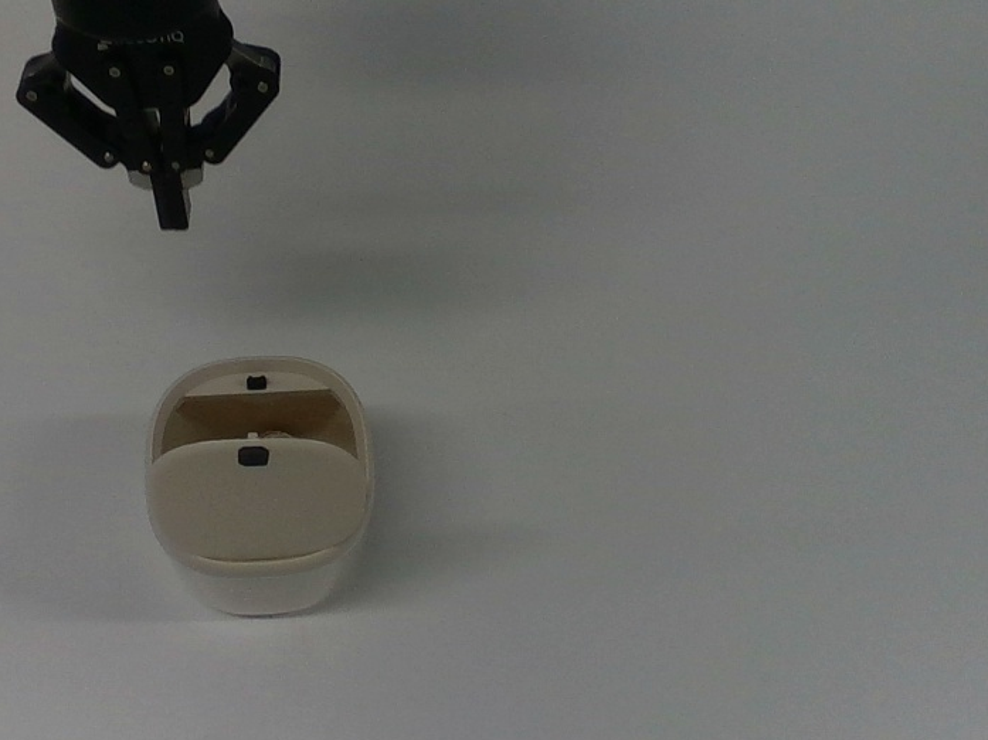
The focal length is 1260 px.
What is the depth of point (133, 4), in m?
0.548
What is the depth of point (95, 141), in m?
0.627
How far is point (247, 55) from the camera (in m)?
0.605
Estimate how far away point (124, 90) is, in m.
0.599
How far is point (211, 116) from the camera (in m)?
0.642
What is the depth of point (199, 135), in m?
0.636
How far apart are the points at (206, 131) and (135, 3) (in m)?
0.099
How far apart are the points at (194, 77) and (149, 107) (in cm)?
2.9
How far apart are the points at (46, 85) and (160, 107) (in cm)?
5.7
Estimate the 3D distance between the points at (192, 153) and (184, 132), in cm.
2.3
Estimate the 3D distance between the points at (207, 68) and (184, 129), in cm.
3.4
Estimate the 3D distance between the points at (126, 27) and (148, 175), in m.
0.104
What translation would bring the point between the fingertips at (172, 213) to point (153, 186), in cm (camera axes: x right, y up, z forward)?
-0.6, 1.1, -2.6
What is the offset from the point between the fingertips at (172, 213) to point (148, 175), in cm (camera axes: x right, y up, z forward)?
-0.8, 1.7, -3.2
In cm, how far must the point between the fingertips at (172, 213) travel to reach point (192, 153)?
4.8
